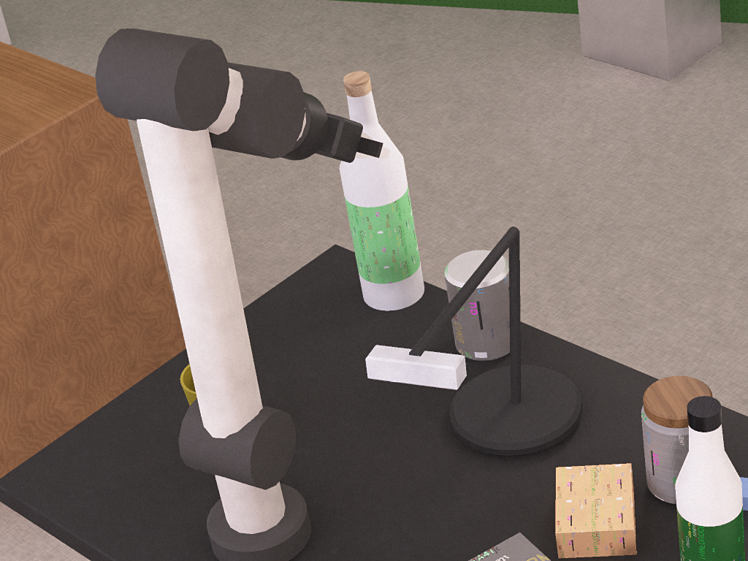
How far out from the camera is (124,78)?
1.568 m

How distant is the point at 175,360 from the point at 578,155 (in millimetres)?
1939

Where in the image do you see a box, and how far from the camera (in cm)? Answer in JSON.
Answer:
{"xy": [594, 511], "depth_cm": 179.4}

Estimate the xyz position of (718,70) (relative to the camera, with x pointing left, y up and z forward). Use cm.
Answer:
(-79.3, 48.3, 415.7)

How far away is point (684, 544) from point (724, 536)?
4.2 cm

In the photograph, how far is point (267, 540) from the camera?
1.832 metres

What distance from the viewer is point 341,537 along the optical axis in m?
1.871

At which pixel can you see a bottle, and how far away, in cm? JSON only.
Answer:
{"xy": [380, 212], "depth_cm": 210.6}

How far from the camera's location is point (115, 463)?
2.025 meters

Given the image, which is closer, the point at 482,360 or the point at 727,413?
the point at 727,413

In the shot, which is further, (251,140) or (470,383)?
(470,383)

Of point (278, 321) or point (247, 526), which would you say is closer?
point (247, 526)

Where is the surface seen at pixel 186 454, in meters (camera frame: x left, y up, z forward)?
(0.187, -0.174, 1.802)

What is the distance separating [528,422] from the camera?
6.395ft

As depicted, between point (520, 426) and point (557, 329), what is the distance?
1511 mm

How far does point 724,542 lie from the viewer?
165.2 centimetres

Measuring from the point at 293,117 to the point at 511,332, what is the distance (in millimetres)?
413

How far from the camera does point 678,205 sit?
3.726 metres

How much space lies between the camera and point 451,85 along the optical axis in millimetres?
4285
